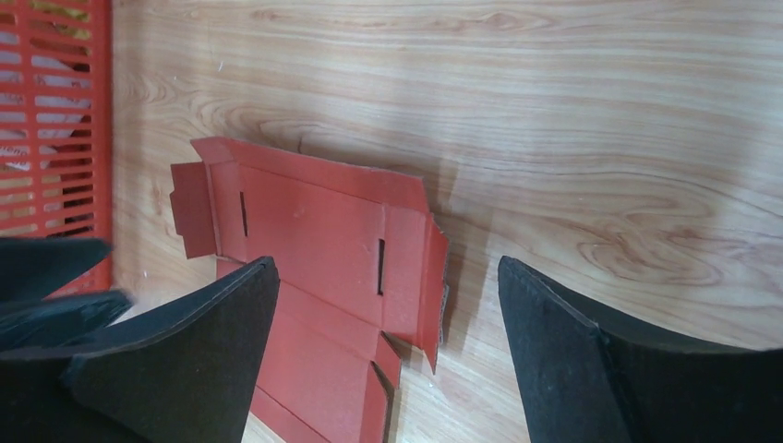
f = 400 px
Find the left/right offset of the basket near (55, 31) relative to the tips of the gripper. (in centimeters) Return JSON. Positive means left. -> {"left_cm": 27.3}
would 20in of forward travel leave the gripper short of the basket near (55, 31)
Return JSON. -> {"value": false}
